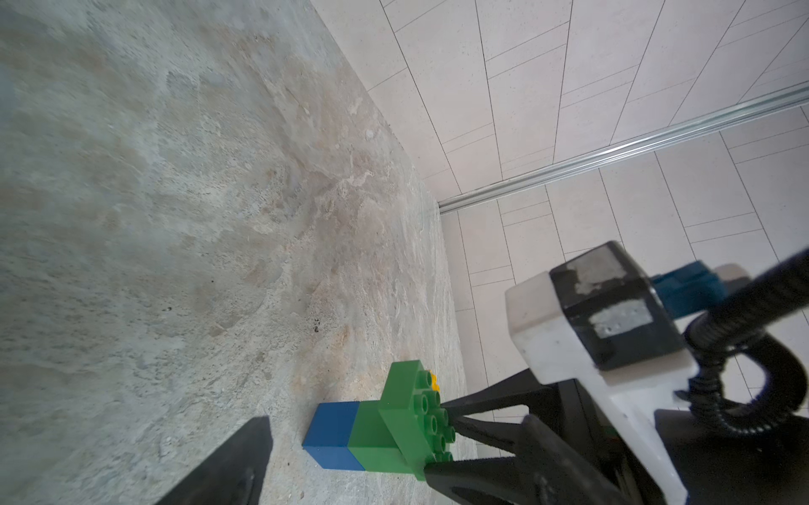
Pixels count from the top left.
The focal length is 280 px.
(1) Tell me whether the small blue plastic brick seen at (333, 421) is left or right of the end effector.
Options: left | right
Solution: left
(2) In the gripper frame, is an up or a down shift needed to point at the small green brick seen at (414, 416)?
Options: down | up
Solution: down
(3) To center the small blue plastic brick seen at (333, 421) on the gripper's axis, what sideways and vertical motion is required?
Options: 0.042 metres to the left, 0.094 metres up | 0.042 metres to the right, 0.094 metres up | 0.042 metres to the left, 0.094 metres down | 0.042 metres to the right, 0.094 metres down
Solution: 0.042 metres to the left, 0.094 metres down
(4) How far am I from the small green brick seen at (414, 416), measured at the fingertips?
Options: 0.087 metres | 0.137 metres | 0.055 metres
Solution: 0.055 metres
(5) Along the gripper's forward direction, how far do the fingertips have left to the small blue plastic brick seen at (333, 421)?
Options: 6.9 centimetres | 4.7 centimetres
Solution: 6.9 centimetres
